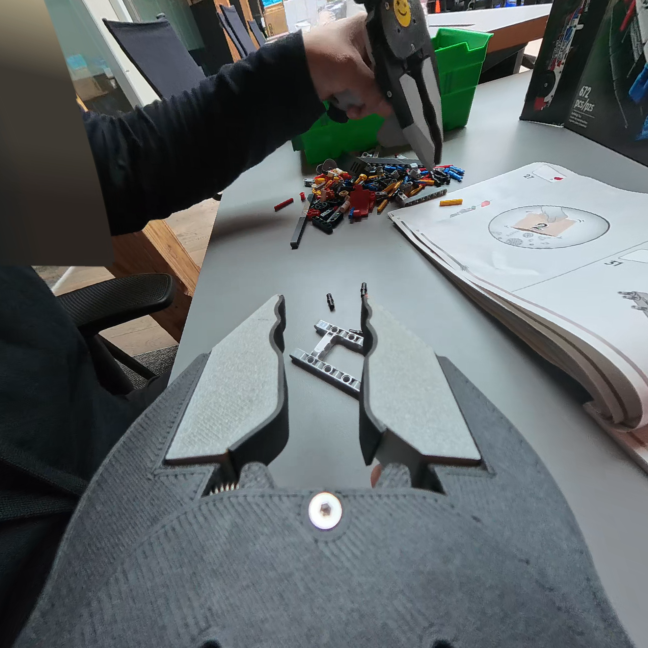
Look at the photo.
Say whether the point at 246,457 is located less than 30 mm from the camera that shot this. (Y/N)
N.
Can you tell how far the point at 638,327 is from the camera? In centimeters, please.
13.5 cm.
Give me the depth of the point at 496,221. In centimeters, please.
26.6 cm.
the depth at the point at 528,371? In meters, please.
0.172 m.
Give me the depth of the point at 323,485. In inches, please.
6.1 in.
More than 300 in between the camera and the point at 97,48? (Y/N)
N.
